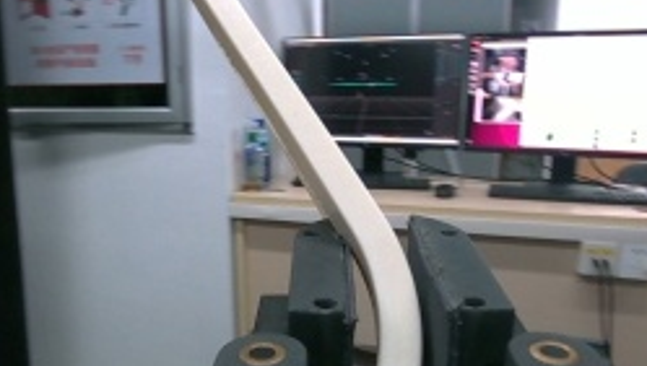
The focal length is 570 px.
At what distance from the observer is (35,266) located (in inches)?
72.07

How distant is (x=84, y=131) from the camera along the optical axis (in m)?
1.70

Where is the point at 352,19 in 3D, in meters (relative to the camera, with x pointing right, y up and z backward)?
(0.110, 0.622, -2.212)

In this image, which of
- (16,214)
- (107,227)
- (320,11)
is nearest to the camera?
(16,214)

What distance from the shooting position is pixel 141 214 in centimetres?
168.1

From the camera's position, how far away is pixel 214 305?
165.4cm

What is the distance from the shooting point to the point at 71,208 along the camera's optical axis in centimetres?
175.6

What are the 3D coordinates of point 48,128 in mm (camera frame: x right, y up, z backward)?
(-839, 164, -1738)

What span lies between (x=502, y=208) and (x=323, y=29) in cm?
114.7

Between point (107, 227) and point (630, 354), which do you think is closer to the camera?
point (630, 354)

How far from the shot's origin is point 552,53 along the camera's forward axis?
1.64 metres

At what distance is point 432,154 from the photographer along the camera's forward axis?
2.22 metres

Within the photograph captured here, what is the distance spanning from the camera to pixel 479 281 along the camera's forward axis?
0.274 feet

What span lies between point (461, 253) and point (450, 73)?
173.0cm

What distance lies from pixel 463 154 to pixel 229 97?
1.02 metres

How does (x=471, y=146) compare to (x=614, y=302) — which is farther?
(x=471, y=146)

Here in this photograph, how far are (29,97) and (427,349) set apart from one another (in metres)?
1.87

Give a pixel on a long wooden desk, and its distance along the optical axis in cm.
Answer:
[507,208], 141.9 cm
